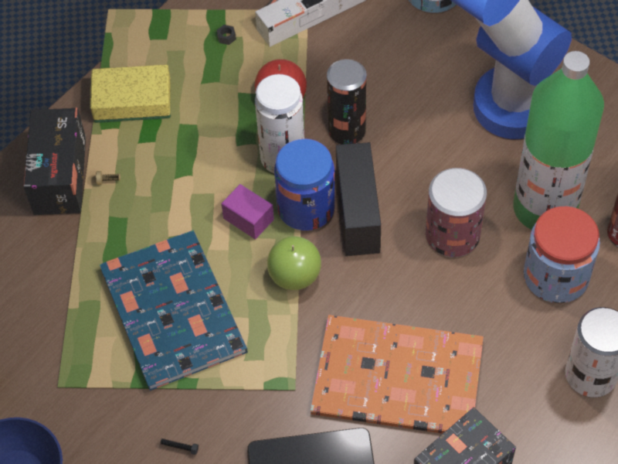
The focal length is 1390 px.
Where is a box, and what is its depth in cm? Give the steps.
Location: (55, 162)
Edges: (51, 214), (58, 108)
Size in the image = √((58 - 51)² + (214 - 108)²) = 106 px
Real size ≈ 14.6 cm
Distance from the camera = focal length · real size / size in the image = 1390 · 14.6 / 106 = 191.5 cm
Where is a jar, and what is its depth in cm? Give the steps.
Location: (561, 254)
Edges: (547, 301), (574, 207)
Size in the image = √((574 - 547)² + (301 - 207)²) = 98 px
Real size ≈ 13.1 cm
Distance from the camera = focal length · real size / size in the image = 1390 · 13.1 / 98 = 185.8 cm
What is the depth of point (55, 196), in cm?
187.0
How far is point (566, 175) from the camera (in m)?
1.756
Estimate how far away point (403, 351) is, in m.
1.772
